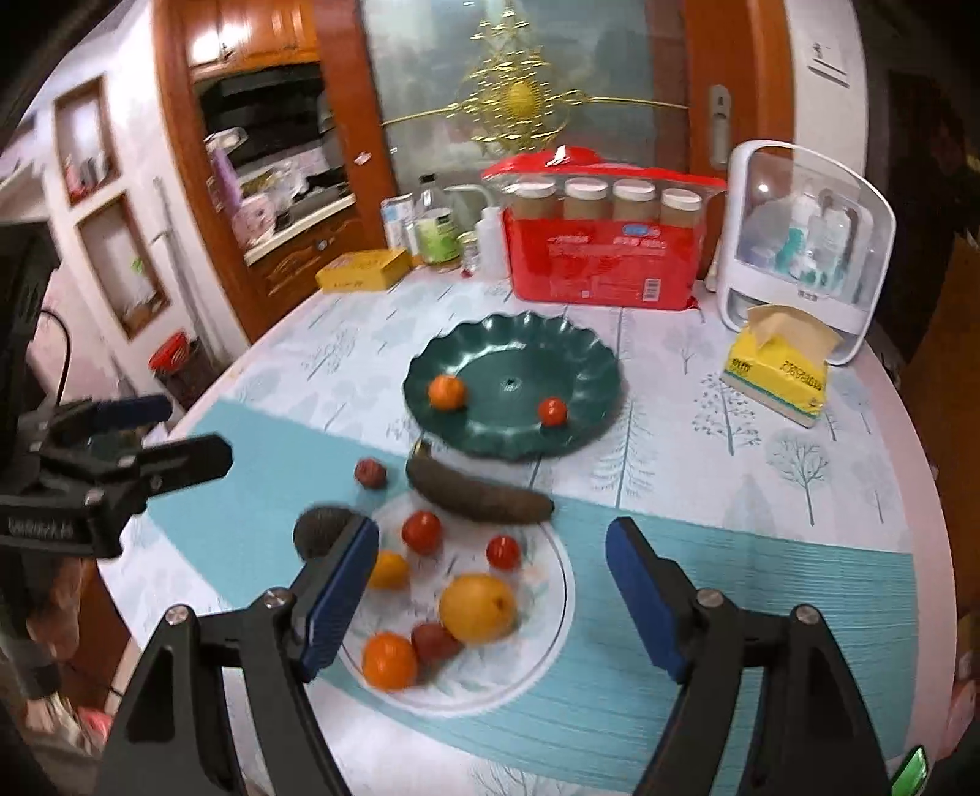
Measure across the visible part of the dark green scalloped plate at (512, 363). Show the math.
Physical span ≈ 23.6 cm
Edge pixels: (404, 398), (619, 373)
Span in the image = √((619 − 404)² + (398 − 373)²) = 216 px
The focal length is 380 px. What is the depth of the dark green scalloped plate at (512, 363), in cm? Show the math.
Distance = focal length × physical span / span in the image = 380 × 23.6 / 216 = 41.5 cm
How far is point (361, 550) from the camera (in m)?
0.10
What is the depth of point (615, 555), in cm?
10.8
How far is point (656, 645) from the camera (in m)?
0.07
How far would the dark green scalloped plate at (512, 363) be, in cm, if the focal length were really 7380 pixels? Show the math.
Distance = focal length × physical span / span in the image = 7380 × 23.6 / 216 = 806.3 cm
